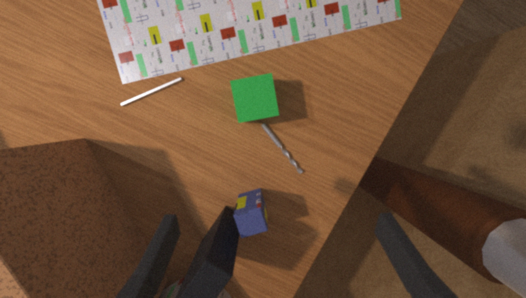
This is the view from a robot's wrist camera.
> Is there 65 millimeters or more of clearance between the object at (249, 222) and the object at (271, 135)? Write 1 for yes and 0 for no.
0
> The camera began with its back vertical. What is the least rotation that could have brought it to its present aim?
81 degrees
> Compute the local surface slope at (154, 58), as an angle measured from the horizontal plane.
0 degrees
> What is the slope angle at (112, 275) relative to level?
90 degrees
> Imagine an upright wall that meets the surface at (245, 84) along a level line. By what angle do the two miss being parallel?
90 degrees
